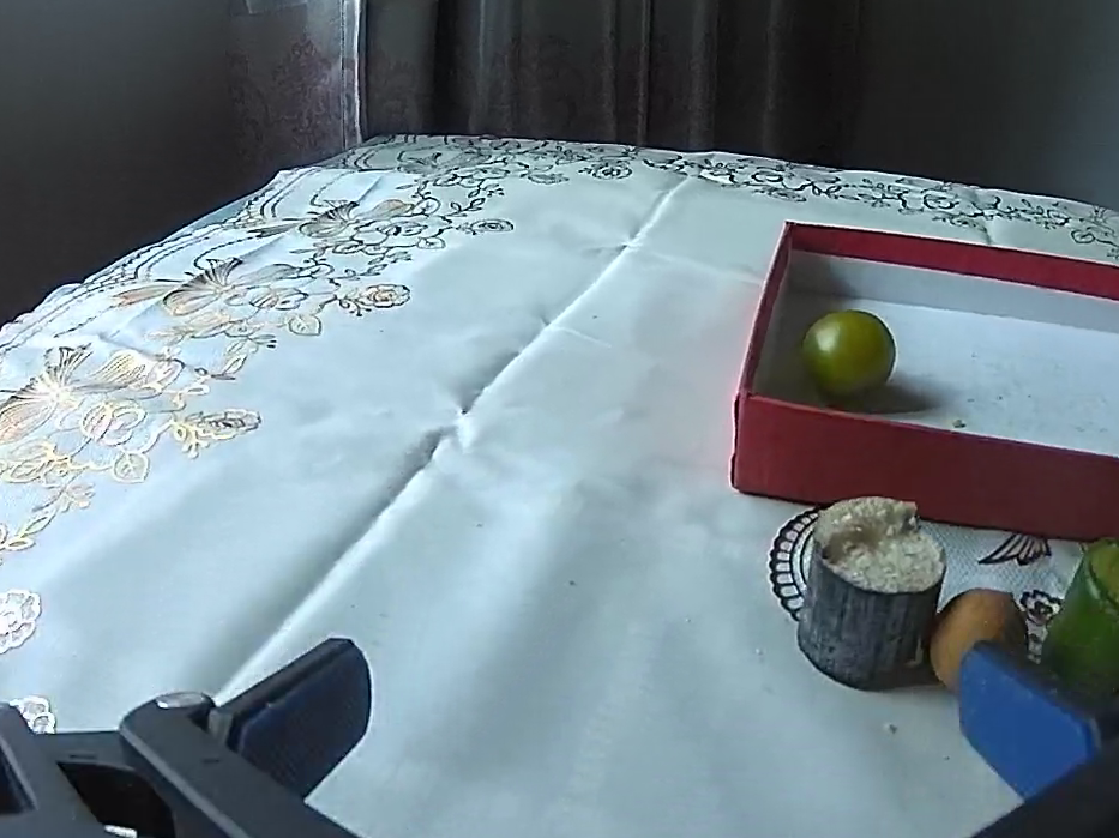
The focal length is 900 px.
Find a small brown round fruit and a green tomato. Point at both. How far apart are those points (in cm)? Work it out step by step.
Small brown round fruit: at (974, 615), depth ≈ 20.1 cm
Green tomato: at (847, 344), depth ≈ 31.6 cm
Offset in the image plane ≈ 7.5 cm
Depth offset = 31.6 − 20.1 = 11.5 cm
Straight-line distance = √(offset in the image plane² + depth offset²) = √(7.5² + 11.5²) = 13.7 cm
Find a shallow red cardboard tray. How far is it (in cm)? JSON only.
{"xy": [993, 318], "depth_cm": 40.5}
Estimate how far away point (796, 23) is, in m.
1.201
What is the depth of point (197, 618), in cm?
21.5
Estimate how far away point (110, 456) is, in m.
0.280
